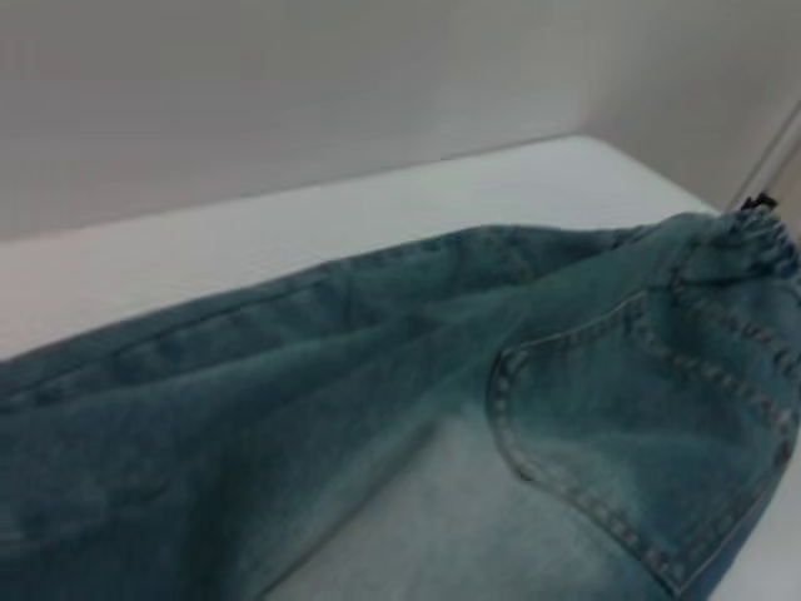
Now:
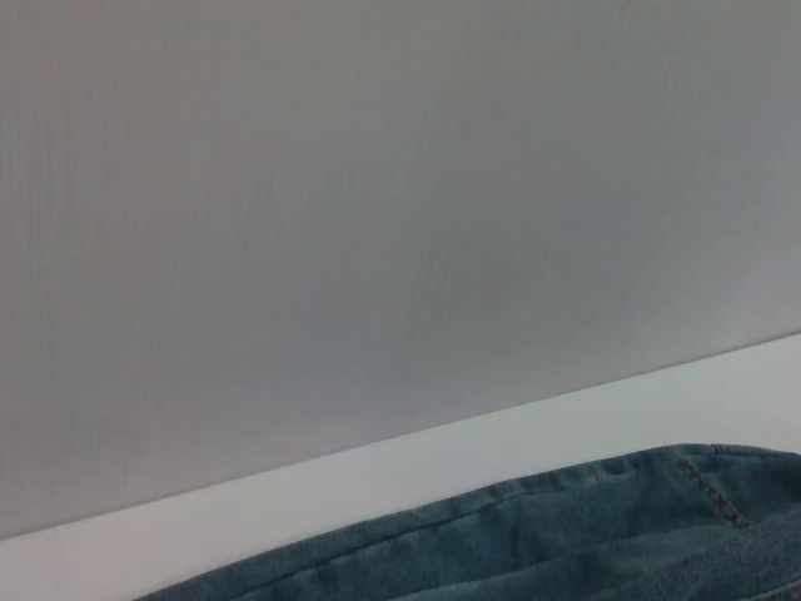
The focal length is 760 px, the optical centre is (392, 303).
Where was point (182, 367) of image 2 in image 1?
out of view
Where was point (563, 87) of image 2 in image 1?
out of view
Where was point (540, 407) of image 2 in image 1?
[197, 212]
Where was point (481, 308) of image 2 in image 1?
[75, 71]
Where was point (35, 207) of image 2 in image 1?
out of view
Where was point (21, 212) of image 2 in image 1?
out of view
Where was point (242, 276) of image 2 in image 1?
out of view
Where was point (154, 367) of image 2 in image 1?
out of view
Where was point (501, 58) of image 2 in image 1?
out of view
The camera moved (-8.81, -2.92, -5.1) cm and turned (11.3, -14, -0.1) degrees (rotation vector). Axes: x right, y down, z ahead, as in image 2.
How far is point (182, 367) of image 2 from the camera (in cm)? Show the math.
Same point in image 1: out of view, so can't triangulate
Depth by eye ≈ 30.2 cm
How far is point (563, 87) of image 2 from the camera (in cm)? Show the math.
Same point in image 1: out of view, so can't triangulate
Depth by eye ≈ 32.1 cm
